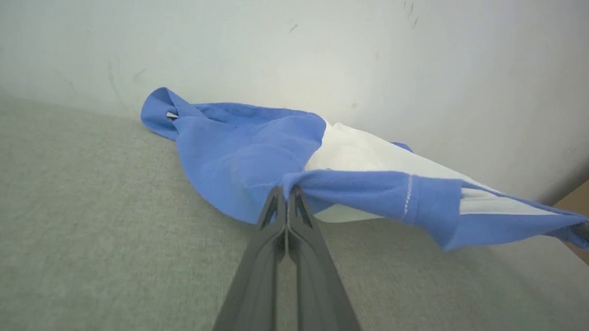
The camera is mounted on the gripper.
(1) From where the camera sits, does pixel 197,24 lie nearer than pixel 469,65?
Solution: Yep
(2) Roughly how much farther back than pixel 79,85 is pixel 484,79? In inches, please.
Solution: 2.6
(3) Say how far pixel 79,85 is from pixel 484,79. In inches, please.
Solution: 27.6
(4) Would you say pixel 527,16 is behind pixel 113,266, depth-wise, from the camera's view?
Solution: Yep
(5) Work out how far pixel 38,310 is from the camera's viewpoint. In inches, please.
Solution: 4.5
